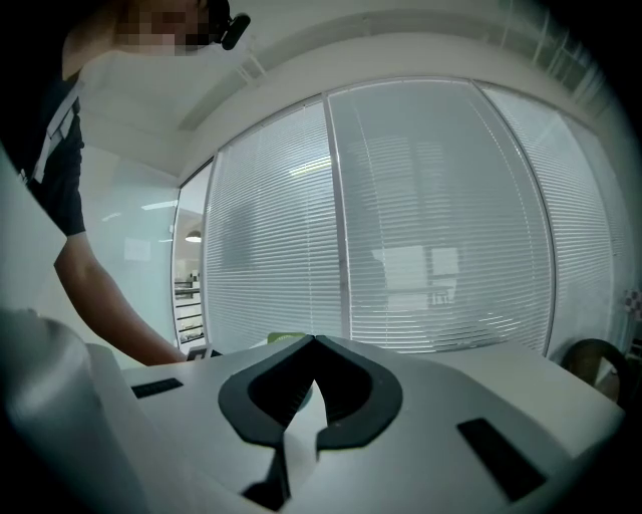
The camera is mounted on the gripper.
Say the depth of pixel <249, 150>. Give it in millimetres. Answer in a sentence.
Pixel <249, 150> is at a depth of 841 mm.
Tell me by how much pixel <222, 136> is farther from the camera than pixel <206, 325>. Give it in millimetres. Answer in a sentence.
Relative to pixel <206, 325>, pixel <222, 136> is further back by 162 mm.
quick check: pixel <348, 147> or pixel <267, 329> closer to cam? Answer in a sentence.
Between pixel <348, 147> and pixel <267, 329>, the one that comes first in depth is pixel <348, 147>.
Estimate how far from the lens pixel <324, 193> is. Give it in millimetres. Answer in a sentence.
The camera's distance to pixel <324, 193> comes out to 637 mm.
Distance of pixel <357, 123> from the lens? Give it in millimetres. Answer in a sentence.
From the viewpoint of this photo, pixel <357, 123> is 593 mm away.
Distance between pixel <324, 193> and pixel <249, 150> please
Give it in millimetres. Answer in a sentence.
Between pixel <324, 193> and pixel <249, 150>, the distance is 701 mm.
Checking: how far is pixel <206, 325> from pixel <357, 123>? Give it in millimetres. Answer in a sentence.
Going straight from pixel <206, 325> to pixel <357, 123> covers 1518 mm.
